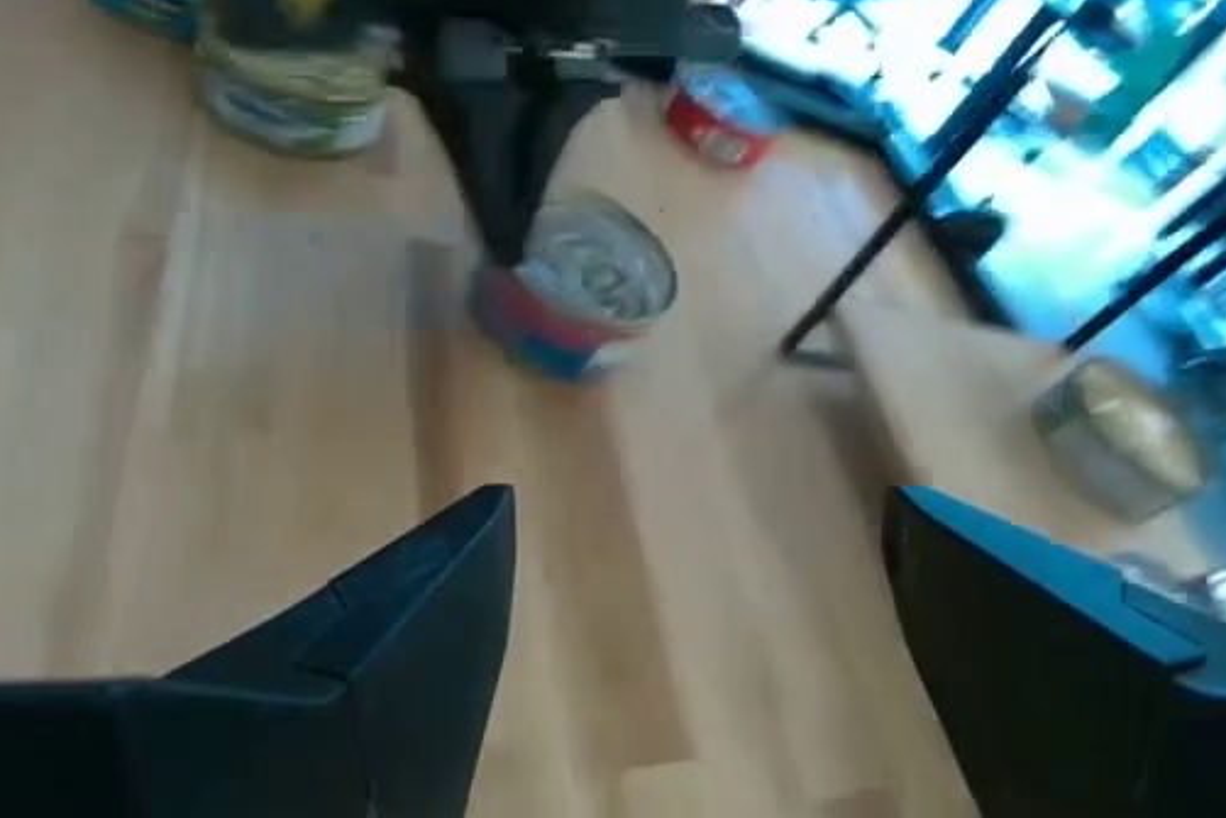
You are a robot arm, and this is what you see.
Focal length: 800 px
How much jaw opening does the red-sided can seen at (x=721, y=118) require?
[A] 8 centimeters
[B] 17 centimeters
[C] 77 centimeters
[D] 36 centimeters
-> A
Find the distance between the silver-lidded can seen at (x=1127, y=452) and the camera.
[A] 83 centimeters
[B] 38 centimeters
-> B
